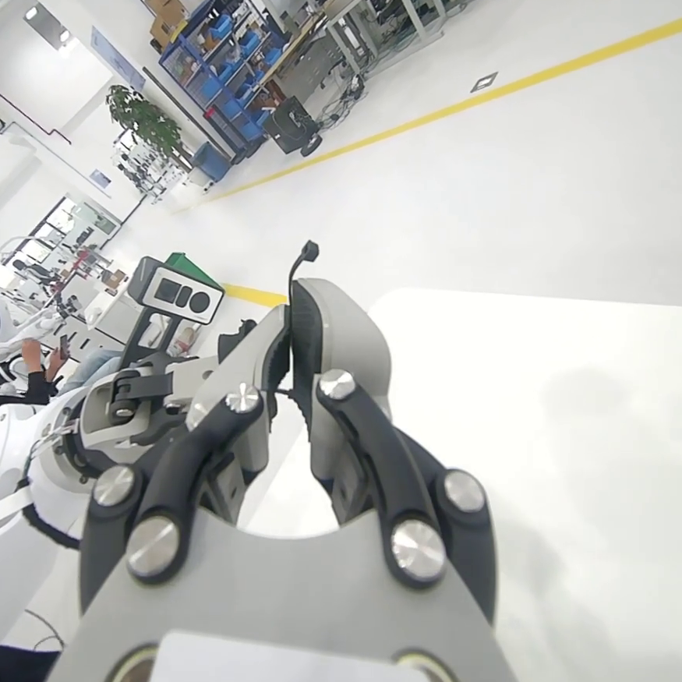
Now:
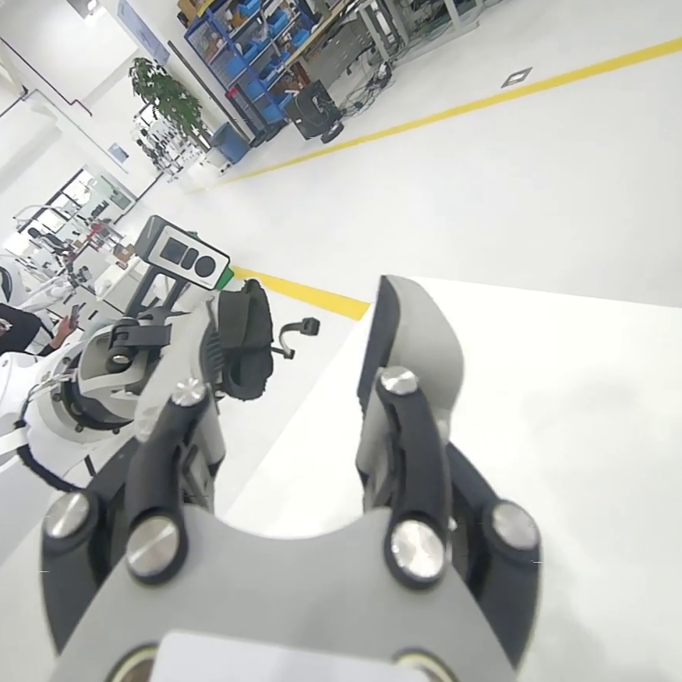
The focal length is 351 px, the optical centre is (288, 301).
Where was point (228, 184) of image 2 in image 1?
[212, 202]
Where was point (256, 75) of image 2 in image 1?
[232, 95]
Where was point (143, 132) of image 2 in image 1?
[124, 156]
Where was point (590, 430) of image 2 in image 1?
[583, 428]
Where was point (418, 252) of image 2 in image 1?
[404, 257]
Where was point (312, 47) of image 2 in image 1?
[284, 65]
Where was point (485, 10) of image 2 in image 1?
[449, 20]
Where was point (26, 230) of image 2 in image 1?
[11, 262]
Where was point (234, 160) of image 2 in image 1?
[217, 179]
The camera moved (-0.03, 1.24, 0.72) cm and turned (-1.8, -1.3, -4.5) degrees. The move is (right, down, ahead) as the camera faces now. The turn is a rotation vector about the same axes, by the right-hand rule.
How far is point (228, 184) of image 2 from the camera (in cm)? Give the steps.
In image 1: (212, 202)
Lens distortion: small
Corrected for the turn = (212, 202) rotated by (1.8, 1.3, 4.5) degrees = (228, 185)
Shift in y = 185 - 184 = 1 px, too small to triangulate
Depth by eye ≈ 481.6 cm
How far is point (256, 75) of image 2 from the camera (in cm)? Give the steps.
In image 1: (232, 95)
Lens distortion: small
Corrected for the turn = (232, 95) rotated by (1.8, 1.3, 4.5) degrees = (256, 77)
Shift in y = 77 - 75 = 2 px, too small to triangulate
Depth by eye ≈ 440.4 cm
